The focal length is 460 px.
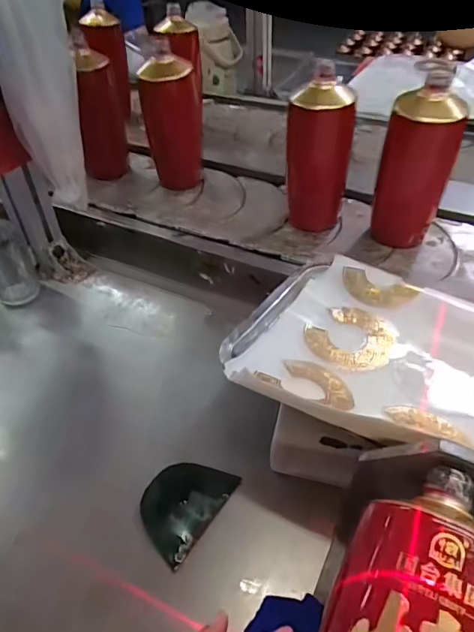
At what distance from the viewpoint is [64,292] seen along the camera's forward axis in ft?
1.942

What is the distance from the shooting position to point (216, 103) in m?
0.970

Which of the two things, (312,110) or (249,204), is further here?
(249,204)

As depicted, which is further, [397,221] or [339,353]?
[397,221]

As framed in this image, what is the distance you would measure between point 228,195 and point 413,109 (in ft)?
0.956

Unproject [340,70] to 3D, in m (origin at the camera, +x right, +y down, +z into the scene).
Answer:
(0.256, -0.604, 1.129)

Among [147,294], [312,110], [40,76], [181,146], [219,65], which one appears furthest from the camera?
[219,65]

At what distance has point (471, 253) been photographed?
0.581 m

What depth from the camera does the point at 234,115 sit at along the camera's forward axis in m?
0.928

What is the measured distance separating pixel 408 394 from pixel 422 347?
0.062 m

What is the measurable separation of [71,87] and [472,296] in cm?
47.2

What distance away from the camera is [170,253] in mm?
603

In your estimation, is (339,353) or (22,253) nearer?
(339,353)

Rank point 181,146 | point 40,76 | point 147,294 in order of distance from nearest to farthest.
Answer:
point 40,76 → point 147,294 → point 181,146

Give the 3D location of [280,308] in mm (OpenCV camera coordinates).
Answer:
(45, -7, 468)

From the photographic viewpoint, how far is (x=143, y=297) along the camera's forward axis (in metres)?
0.578

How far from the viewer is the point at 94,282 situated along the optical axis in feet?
1.960

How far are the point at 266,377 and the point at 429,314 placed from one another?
0.614 ft

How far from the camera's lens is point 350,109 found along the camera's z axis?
53.2cm

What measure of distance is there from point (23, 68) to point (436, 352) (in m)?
0.437

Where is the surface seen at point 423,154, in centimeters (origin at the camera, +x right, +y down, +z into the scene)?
(21.1, -18.3, 51.8)

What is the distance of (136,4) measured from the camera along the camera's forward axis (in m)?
1.725

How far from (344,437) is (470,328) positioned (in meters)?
0.180
